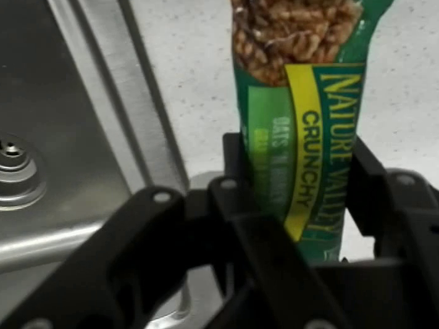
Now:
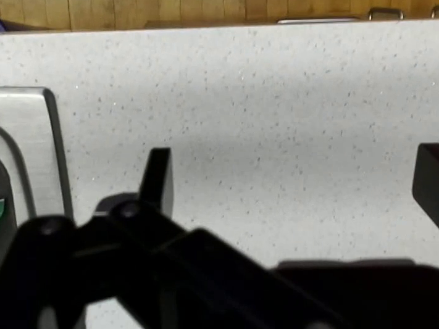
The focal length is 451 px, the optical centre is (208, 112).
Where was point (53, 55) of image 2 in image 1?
out of view
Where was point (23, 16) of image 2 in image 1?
out of view
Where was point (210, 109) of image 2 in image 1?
out of view
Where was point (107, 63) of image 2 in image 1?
out of view
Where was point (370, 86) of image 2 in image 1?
out of view
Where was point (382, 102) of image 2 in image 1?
out of view
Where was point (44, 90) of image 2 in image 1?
out of view
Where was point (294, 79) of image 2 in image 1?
out of view
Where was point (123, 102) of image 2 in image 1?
out of view
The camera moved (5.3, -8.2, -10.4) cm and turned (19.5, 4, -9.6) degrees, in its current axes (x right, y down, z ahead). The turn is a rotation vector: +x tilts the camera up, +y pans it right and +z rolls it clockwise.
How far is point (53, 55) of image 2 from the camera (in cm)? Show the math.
Match in image 1: out of view, so can't triangulate
Depth ~ 36.2 cm
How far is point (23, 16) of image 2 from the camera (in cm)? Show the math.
Match in image 1: out of view, so can't triangulate
Depth ~ 119.4 cm
